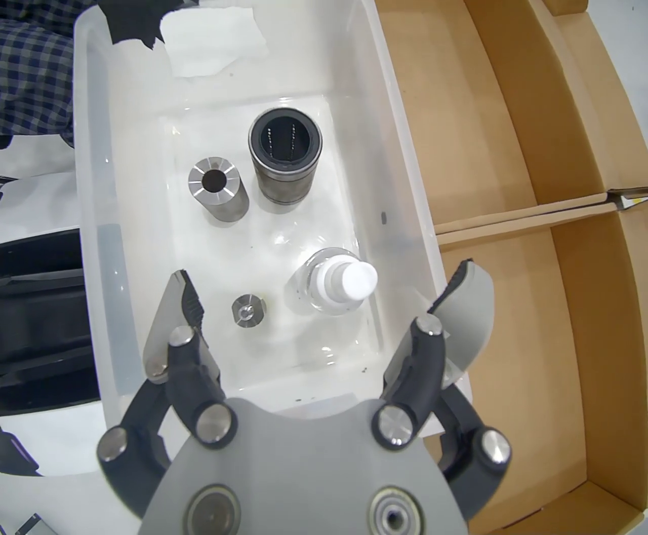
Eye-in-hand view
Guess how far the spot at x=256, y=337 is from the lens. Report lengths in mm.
220 millimeters

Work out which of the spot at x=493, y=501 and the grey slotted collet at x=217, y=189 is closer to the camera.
the grey slotted collet at x=217, y=189

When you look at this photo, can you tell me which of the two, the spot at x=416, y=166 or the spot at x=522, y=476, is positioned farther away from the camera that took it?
the spot at x=522, y=476

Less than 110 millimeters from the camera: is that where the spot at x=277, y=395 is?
no

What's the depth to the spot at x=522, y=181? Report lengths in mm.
262 millimeters

